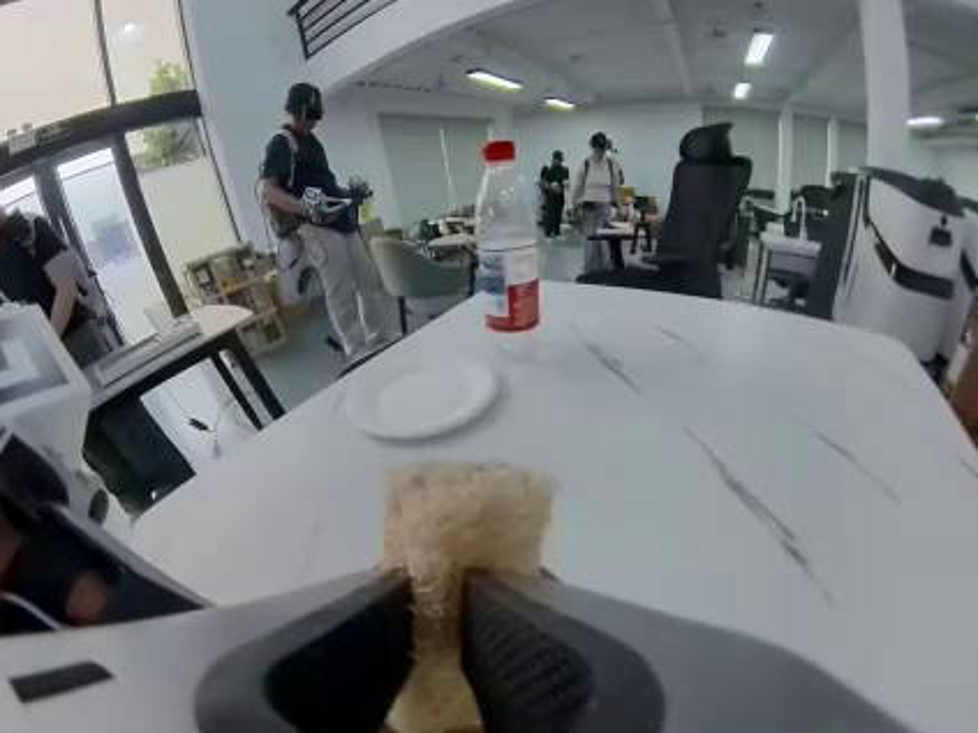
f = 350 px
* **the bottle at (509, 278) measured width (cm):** 5.7
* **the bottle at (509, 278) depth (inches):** 13.3
